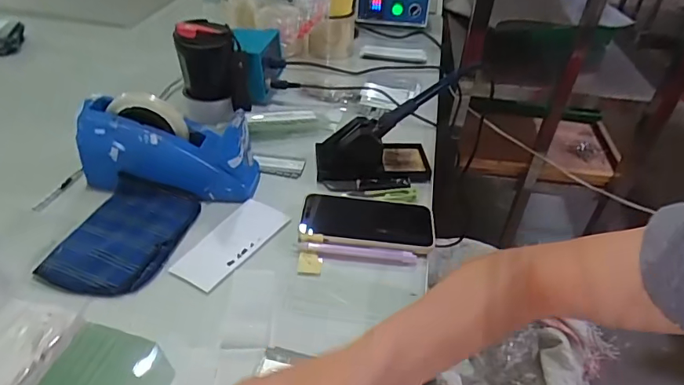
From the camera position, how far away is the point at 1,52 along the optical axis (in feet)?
2.991

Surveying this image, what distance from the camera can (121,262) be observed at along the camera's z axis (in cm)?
50.9

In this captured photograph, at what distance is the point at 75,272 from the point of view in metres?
0.496

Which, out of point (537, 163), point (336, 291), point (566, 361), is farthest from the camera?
point (537, 163)

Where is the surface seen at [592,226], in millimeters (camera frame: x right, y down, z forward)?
(774, 106, 1455)

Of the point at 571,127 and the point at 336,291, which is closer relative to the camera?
the point at 336,291

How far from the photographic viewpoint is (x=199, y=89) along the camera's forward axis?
0.725 metres

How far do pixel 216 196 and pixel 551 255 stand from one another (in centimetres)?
40.2

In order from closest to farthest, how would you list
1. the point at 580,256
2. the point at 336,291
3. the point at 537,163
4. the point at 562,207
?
the point at 580,256 < the point at 336,291 < the point at 537,163 < the point at 562,207

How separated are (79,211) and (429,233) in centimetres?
44.9

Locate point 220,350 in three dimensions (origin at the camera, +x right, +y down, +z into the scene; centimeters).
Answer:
(-11.4, 14.8, 44.3)

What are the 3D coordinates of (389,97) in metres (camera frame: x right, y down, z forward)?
(0.083, -0.166, 0.832)

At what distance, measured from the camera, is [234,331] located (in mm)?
454

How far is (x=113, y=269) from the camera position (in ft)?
1.648

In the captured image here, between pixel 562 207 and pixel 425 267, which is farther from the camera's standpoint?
pixel 562 207

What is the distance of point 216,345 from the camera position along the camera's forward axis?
0.445 meters

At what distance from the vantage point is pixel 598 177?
138.4cm

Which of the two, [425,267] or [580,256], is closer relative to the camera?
[580,256]

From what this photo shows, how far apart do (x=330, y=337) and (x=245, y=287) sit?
105mm

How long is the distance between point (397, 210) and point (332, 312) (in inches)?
6.90

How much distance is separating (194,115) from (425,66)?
0.510 meters

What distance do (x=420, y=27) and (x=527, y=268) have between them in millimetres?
881

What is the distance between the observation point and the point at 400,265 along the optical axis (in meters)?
0.542
